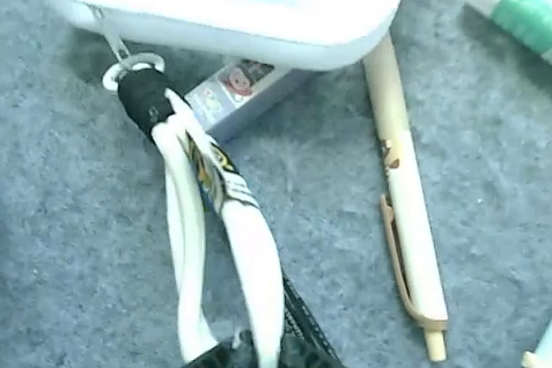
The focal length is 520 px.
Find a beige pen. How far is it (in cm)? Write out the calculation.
Location: (407, 214)
Edges: (380, 204), (422, 196)
Size in pixels = √((422 − 380)² + (204 − 196)²) = 43 px
Real size ≈ 1.4 cm
Distance from the camera = focal length × real size / size in pixels = 520 × 1.4 / 43 = 16.9 cm
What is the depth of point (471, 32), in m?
0.180
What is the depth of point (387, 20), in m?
0.148
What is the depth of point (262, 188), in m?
0.187
